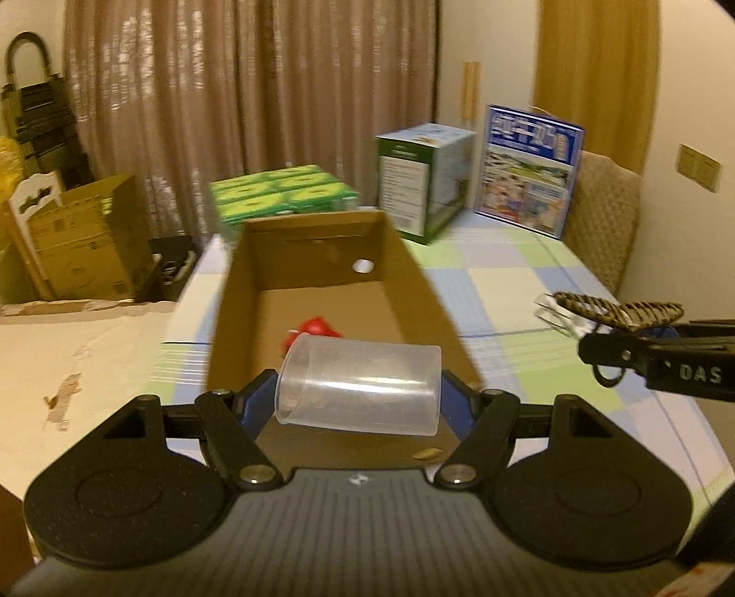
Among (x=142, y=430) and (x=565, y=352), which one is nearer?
(x=142, y=430)

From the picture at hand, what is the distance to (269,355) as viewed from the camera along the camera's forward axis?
432mm

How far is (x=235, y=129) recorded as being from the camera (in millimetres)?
1359

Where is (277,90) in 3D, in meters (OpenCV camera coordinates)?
(-0.356, -0.878, 1.279)

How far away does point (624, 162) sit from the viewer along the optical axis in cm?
77.4

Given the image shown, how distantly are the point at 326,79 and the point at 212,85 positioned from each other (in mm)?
522

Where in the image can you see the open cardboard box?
(232, 294)

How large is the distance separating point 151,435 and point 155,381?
395 mm

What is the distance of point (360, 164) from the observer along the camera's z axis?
5.048ft

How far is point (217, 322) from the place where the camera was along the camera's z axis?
293 millimetres

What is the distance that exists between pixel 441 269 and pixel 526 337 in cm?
20.6

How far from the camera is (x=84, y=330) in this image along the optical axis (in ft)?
2.69

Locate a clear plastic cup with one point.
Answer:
(361, 388)

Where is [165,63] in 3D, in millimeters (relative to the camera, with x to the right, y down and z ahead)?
(-898, -1059, 1135)

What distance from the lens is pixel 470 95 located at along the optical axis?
39.29 inches

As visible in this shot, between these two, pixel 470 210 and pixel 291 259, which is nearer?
pixel 291 259

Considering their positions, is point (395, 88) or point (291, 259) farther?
point (395, 88)

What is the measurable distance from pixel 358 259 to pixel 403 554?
0.51 meters

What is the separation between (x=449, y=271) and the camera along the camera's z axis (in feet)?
1.98
